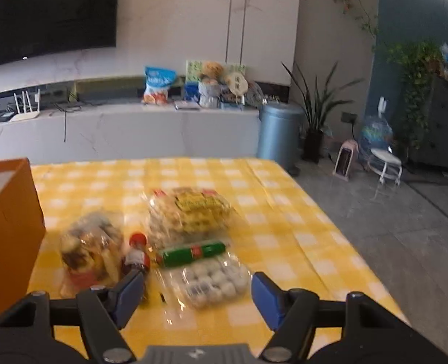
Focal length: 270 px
In camera coordinates, the red cap at column 138, row 238 has a depth of 12.2 in.
The yellow-and-white checked cloth at column 275, row 222 sits 16.3 in from the camera.
The camera's distance to the yellow label at column 191, row 213 is greater than its distance to the spot at pixel column 305, row 320 by 9.7 in.
